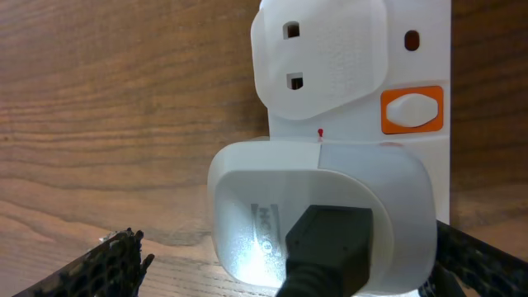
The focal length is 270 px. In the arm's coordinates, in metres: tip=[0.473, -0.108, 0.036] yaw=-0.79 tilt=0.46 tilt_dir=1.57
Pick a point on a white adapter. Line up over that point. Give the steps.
White adapter: pixel (351, 54)
Spot straight below the gripper: (260, 245)
Gap right in the image ≈ 0.027 m
Gap up in the image ≈ 0.066 m
Image right, in the arm's axes = (cos(yaw), sin(yaw)) = (cos(-0.79), sin(-0.79)) = (0.704, -0.710)
Image up, in the arm's axes = (-sin(yaw), cos(yaw)) = (0.710, 0.704)
Move = gap right × image right + gap up × image up = 0.027 × (0.704, -0.710) + 0.066 × (0.710, 0.704) = (0.066, 0.027) m
New position = tip + move = (0.473, -0.108) + (0.066, 0.027) = (0.539, -0.081) m
Length of the move = √(0.066² + 0.027²) = 0.071 m
Lined up before the move (within 0.02 m)? 0.071 ≥ 0.02, so no
